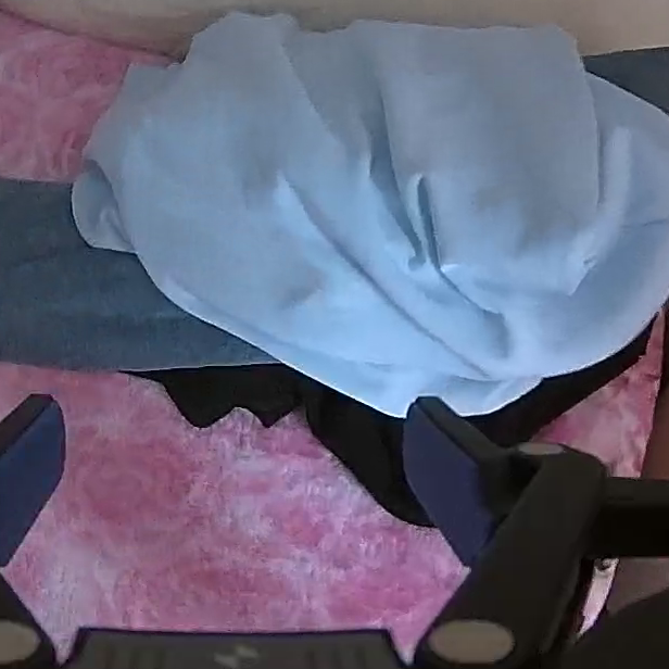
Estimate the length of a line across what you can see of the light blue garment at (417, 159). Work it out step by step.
True span: about 25.5 cm
Edges: (303, 373), (488, 29)
Span in the image = sqrt((488 - 303)^2 + (373 - 29)^2) = 391 px
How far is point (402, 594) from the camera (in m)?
0.460
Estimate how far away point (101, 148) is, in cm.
61.2
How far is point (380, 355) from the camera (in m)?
0.464
